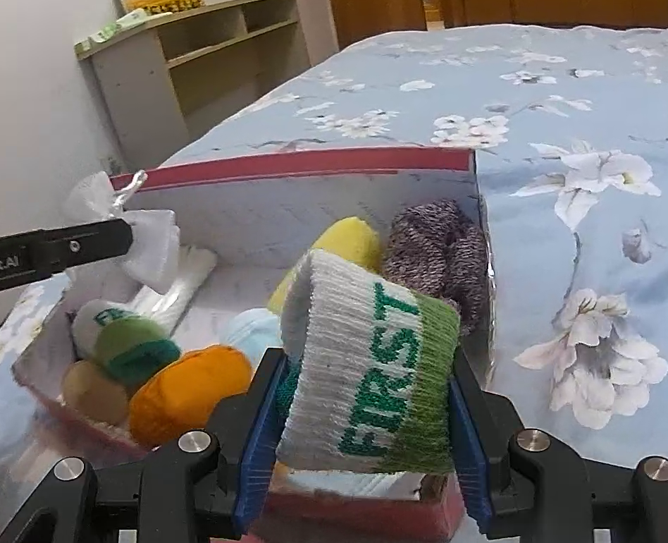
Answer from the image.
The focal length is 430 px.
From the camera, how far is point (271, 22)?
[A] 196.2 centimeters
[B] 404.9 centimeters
A
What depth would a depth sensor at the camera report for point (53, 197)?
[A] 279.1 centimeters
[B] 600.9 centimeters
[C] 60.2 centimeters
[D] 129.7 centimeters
D
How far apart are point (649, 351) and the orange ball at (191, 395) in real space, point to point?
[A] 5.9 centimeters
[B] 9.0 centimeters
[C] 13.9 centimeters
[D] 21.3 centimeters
D
